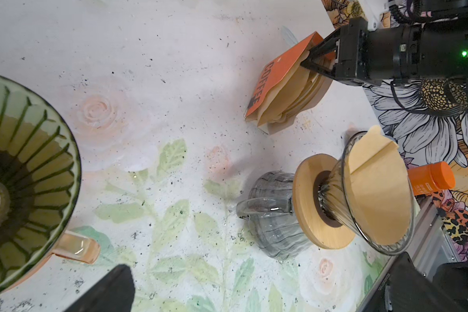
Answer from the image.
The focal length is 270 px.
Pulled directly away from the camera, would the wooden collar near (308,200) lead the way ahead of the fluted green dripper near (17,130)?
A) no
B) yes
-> B) yes
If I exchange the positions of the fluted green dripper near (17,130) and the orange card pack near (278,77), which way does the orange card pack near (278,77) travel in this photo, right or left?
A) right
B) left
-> B) left
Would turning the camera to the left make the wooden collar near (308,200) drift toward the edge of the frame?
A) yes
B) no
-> A) yes
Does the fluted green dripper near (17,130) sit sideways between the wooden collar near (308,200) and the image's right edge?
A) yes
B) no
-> B) no
